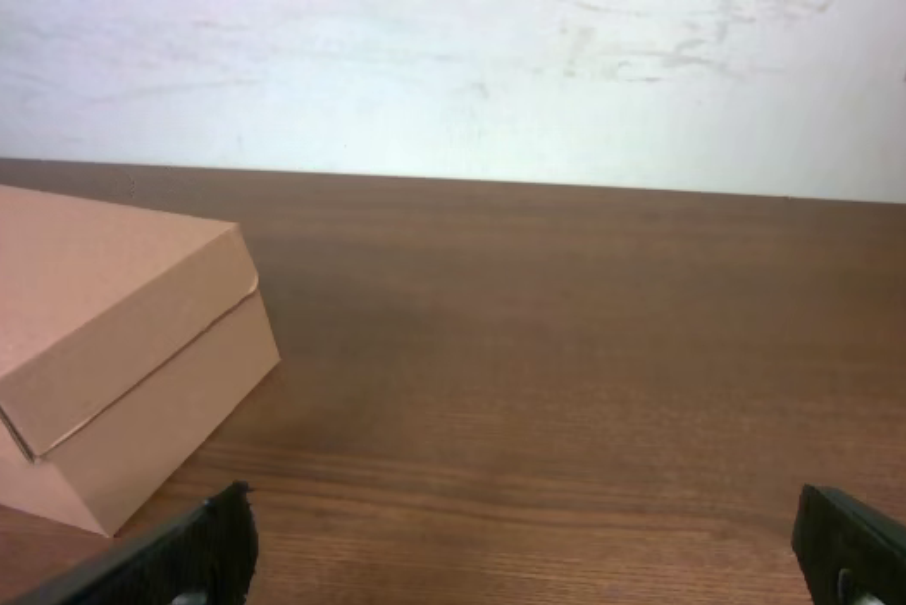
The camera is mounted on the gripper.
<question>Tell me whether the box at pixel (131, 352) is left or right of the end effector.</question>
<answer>Hmm, left.</answer>
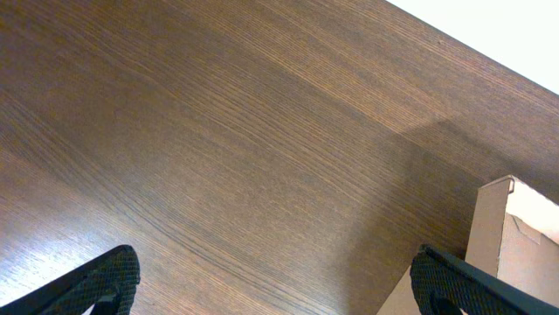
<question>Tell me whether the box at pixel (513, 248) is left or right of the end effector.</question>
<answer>Hmm, right.</answer>
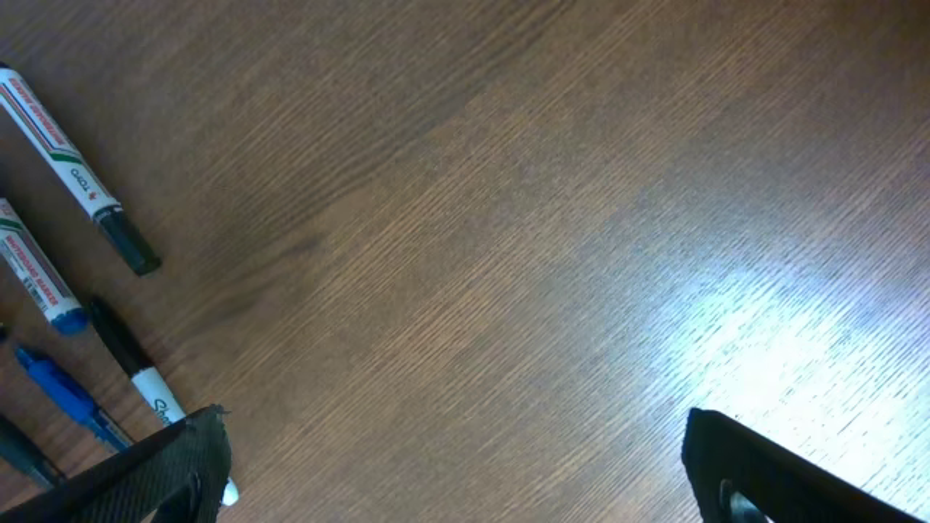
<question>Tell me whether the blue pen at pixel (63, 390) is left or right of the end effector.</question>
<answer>Hmm, left.</answer>
